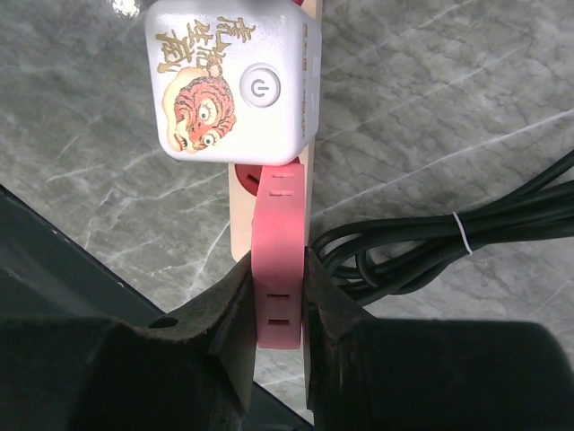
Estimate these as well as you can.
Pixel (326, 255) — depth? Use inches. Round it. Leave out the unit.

9

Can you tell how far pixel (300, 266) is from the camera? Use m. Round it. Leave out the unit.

0.11

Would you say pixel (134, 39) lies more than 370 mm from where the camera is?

No

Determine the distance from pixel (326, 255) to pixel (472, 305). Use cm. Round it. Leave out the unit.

11

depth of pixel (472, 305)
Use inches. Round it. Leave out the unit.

10

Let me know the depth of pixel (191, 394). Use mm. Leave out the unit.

62

